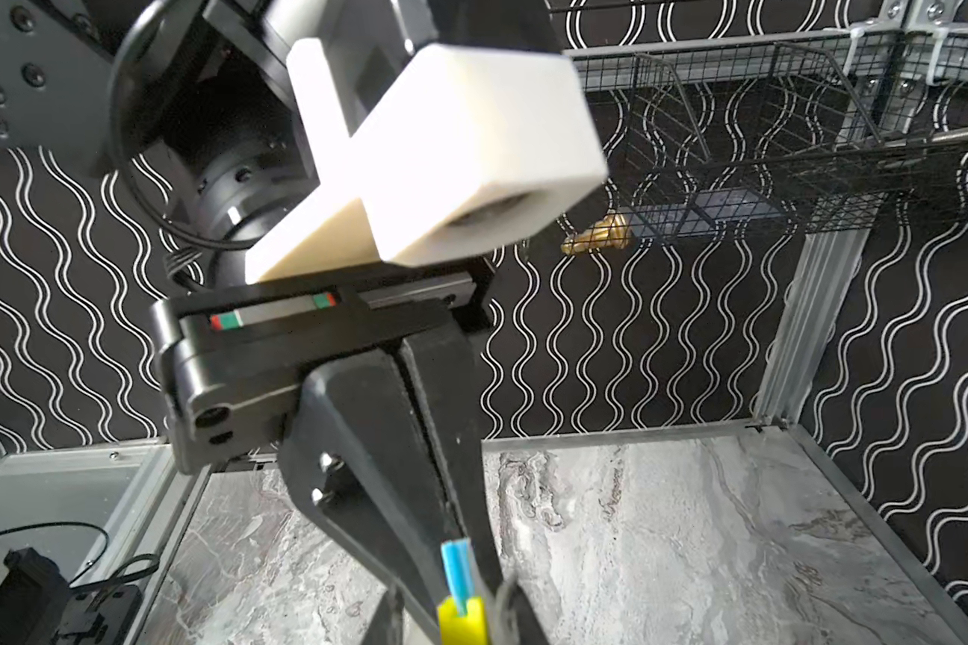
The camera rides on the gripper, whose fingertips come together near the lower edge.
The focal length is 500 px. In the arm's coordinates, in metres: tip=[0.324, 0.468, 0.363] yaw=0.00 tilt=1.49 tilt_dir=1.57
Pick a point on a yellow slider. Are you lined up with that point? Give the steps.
Yellow slider: at (464, 643)
Where the gripper would land, going straight down: below the picture
Offset right in the picture ≈ 0.003 m
Offset up in the picture ≈ -0.008 m, after correcting for the viewing angle (in raw pixels, the point is above the landing spot)
Picture right, in the arm's axes = (cos(yaw), sin(yaw)) = (cos(0.00), sin(0.00)) = (1.000, 0.000)
Picture up, in the arm's axes = (-sin(yaw), cos(yaw)) = (0.000, 1.000)
Move = offset right × picture right + offset up × picture up = 0.003 × (1.000, 0.000) + (-0.008) × (0.000, 1.000) = (0.003, -0.008) m
Goal = tip + move = (0.324, 0.468) + (0.003, -0.008) = (0.327, 0.460) m
Length of the move = √(0.003² + (-0.008)²) = 0.009 m
Lined up (within 0.02 m)? 0.009 < 0.02, so yes
